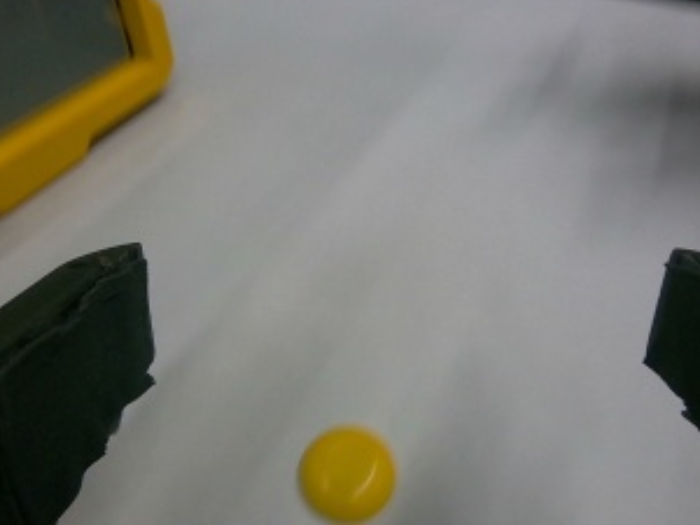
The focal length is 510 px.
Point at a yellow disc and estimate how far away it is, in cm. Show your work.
Location: (346, 472)
Endpoints: (299, 474), (397, 474)
Size in pixels = 397 - 299 = 98 px
Actual size ≈ 3.0 cm
Distance = focal length * actual size / size in pixels = 510 * 3.0 / 98 = 15.6 cm
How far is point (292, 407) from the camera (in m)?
0.170
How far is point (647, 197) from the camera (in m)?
0.248
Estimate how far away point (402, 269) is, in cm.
21.3
